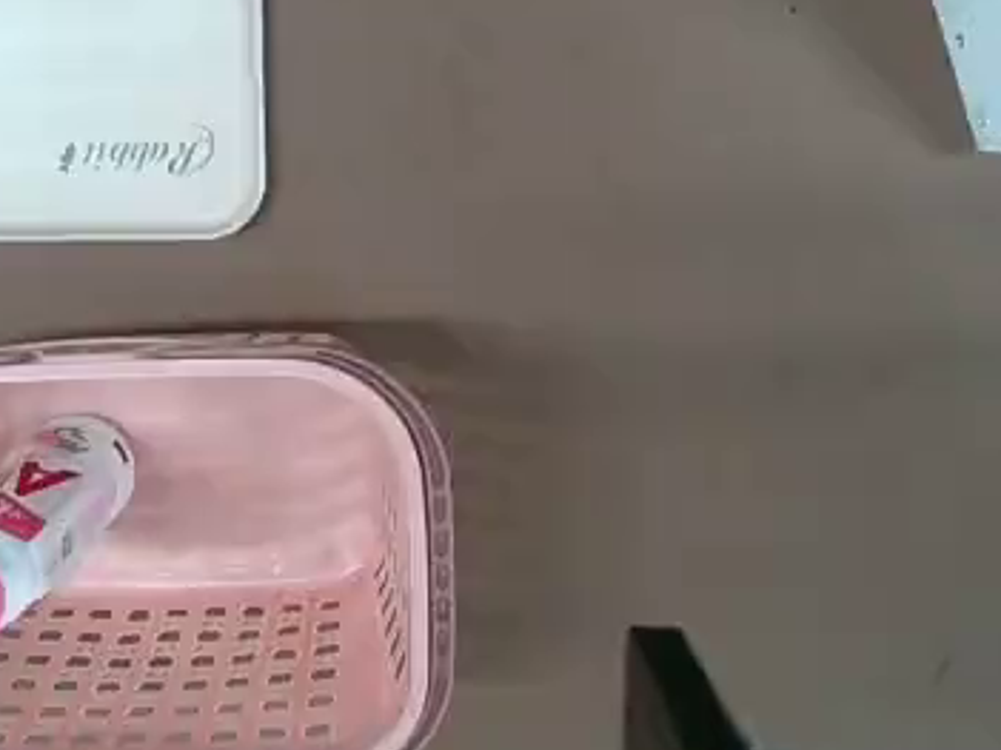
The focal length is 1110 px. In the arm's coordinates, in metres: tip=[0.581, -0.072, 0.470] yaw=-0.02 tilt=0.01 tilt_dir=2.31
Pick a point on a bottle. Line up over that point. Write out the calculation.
Bottle: at (12, 531)
Going straight down, the gripper lands at: (374, 275)
Offset right in the picture ≈ -0.155 m
Offset up in the picture ≈ -0.096 m
Picture right, in the arm's axes = (cos(yaw), sin(yaw)) = (cos(-0.02), sin(-0.02)) = (1.000, -0.020)
Picture up, in the arm's axes = (-sin(yaw), cos(yaw)) = (0.020, 1.000)
Move = offset right × picture right + offset up × picture up = -0.155 × (1.000, -0.020) + (-0.096) × (0.020, 1.000) = (-0.157, -0.093) m
Target = tip + move = (0.581, -0.072) + (-0.157, -0.093) = (0.424, -0.165) m
Distance to move = √((-0.157)² + (-0.093)²) = 0.182 m
Lined up to begin with (within 0.02 m)? 0.182 ≥ 0.02, so no
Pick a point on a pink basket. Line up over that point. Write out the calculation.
Pink basket: at (406, 526)
Going straight down, the gripper lands at: (374, 275)
Offset right in the picture ≈ 0.017 m
Offset up in the picture ≈ -0.091 m
Picture right, in the arm's axes = (cos(yaw), sin(yaw)) = (cos(-0.02), sin(-0.02)) = (1.000, -0.020)
Picture up, in the arm's axes = (-sin(yaw), cos(yaw)) = (0.020, 1.000)
Move = offset right × picture right + offset up × picture up = 0.017 × (1.000, -0.020) + (-0.091) × (0.020, 1.000) = (0.015, -0.091) m
Target = tip + move = (0.581, -0.072) + (0.015, -0.091) = (0.596, -0.163) m
Distance to move = √(0.015² + (-0.091)²) = 0.092 m
Lined up to begin with (within 0.02 m)? 0.092 ≥ 0.02, so no
